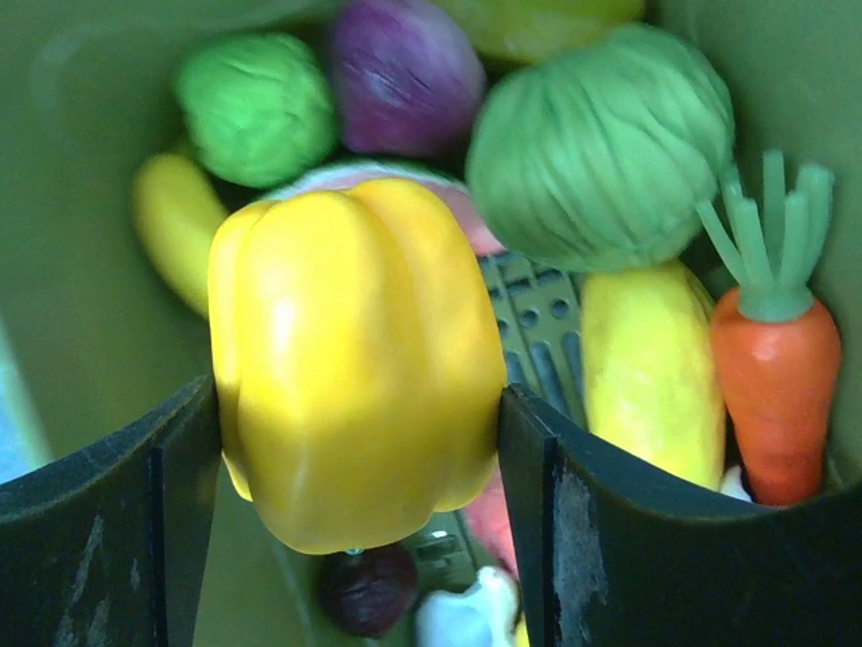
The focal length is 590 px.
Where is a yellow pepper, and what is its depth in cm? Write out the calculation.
Pixel: (360, 364)
Edges: (335, 192), (381, 543)
Span in pixels = sqrt((381 - 335)^2 + (543 - 192)^2) = 354 px
True span ≈ 7.9 cm
Depth = focal length * true span / span in pixels = 590 * 7.9 / 354 = 13.2 cm
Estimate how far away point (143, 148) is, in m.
0.263
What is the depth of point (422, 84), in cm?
22.5
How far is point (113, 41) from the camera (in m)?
0.223
